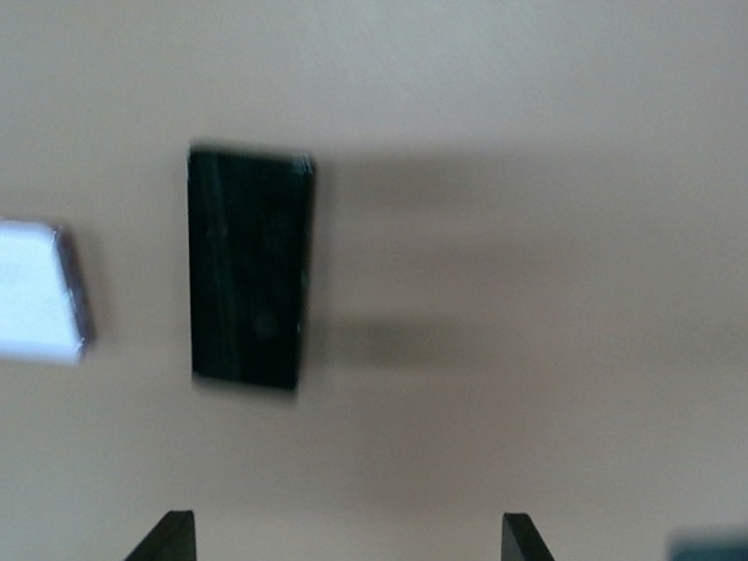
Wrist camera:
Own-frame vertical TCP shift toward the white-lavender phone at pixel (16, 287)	Up.
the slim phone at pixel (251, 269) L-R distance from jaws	Left by 6.8 cm.
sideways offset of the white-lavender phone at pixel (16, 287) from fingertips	Left by 22.0 cm.
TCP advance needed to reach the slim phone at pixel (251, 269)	15.3 cm.
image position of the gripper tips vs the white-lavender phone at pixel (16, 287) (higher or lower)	Lower.
